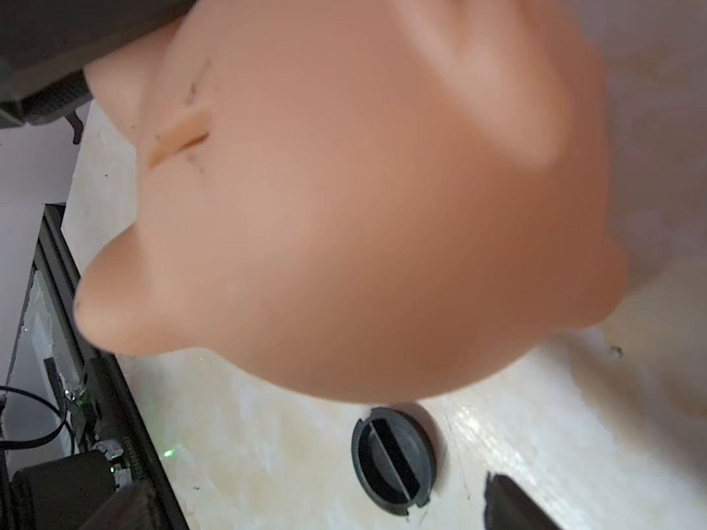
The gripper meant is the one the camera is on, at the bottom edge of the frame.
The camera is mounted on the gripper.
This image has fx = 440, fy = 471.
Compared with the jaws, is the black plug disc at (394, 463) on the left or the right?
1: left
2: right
2
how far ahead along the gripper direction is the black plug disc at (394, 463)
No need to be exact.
5cm
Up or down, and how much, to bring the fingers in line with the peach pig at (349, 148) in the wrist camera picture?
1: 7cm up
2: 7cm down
1
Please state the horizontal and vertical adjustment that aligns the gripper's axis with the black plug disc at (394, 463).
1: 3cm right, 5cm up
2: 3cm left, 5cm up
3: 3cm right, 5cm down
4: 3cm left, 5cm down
3
